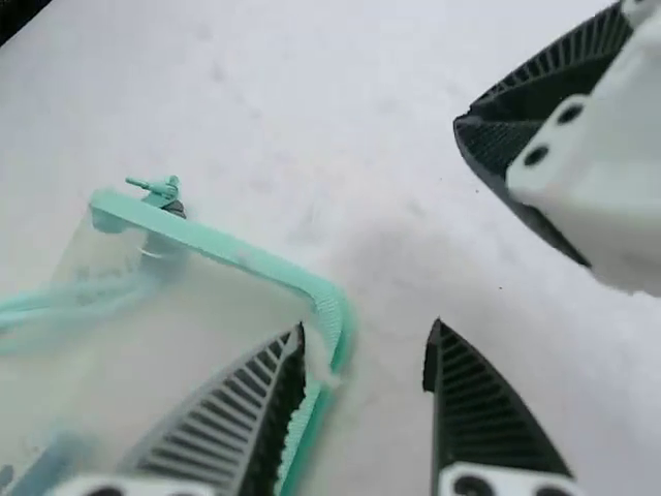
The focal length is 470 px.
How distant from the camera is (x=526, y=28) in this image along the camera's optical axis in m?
0.211

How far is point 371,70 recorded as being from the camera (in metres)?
0.217

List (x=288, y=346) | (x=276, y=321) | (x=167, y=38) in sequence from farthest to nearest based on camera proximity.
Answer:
(x=167, y=38) → (x=276, y=321) → (x=288, y=346)

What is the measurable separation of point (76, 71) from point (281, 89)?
0.354 feet

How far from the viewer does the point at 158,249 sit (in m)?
0.182

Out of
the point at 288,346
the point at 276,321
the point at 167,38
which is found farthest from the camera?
the point at 167,38

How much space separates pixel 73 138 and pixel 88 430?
13.6 cm

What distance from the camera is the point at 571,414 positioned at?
17.4 centimetres

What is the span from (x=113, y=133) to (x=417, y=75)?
0.147 m

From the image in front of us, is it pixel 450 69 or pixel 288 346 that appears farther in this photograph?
pixel 450 69

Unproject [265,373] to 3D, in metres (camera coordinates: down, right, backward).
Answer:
(0.027, -0.011, -0.098)

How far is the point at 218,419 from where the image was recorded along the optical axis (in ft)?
0.278

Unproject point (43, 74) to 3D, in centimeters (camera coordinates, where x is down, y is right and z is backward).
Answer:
(-8.6, -14.2, -24.3)

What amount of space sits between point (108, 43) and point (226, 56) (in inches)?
2.52

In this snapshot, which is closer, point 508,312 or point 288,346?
point 288,346

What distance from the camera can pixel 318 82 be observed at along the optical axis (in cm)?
22.0

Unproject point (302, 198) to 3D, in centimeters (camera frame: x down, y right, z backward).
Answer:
(-1.9, -0.8, -20.9)

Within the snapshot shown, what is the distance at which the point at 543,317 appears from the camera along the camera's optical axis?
0.183 m

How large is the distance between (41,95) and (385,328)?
207 millimetres

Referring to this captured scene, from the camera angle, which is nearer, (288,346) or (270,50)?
(288,346)

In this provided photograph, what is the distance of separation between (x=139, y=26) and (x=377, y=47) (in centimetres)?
12.1

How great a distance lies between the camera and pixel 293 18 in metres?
0.229

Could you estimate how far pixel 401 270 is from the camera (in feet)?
0.643
